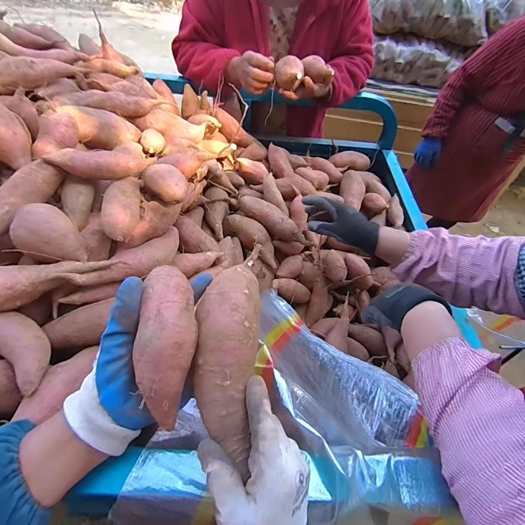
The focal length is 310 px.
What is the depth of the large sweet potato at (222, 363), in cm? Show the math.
Opposite edges: (254, 248), (245, 482)
Physical size ≈ 23.4 cm
Size in pixels = √((254 - 245)² + (482 - 248)²) = 234 px
Depth = focal length · physical size / size in pixels = 310 · 23.4 / 234 = 31.0 cm
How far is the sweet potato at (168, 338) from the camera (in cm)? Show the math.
Opposite edges: (181, 272), (157, 424)
Physical size ≈ 13.7 cm
Size in pixels = √((181 - 157)² + (424 - 272)²) = 154 px
Depth = focal length · physical size / size in pixels = 310 · 13.7 / 154 = 27.6 cm
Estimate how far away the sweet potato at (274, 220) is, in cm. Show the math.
Opposite edges: (241, 196), (307, 246)
Physical size ≈ 18.8 cm
Size in pixels = √((307 - 241)² + (246 - 196)²) = 83 px
Depth = focal length · physical size / size in pixels = 310 · 18.8 / 83 = 70.2 cm
